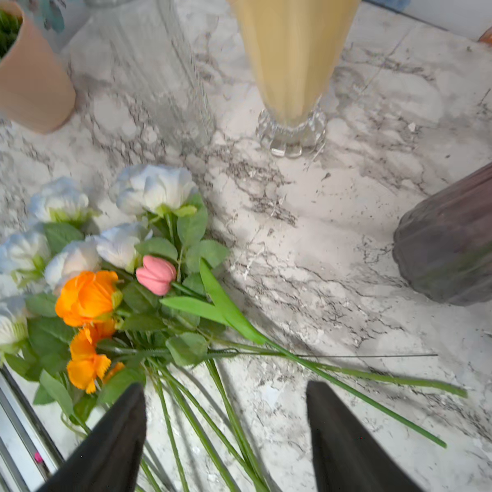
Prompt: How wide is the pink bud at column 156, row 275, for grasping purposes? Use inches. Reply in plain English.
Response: My estimate is 1.4 in.

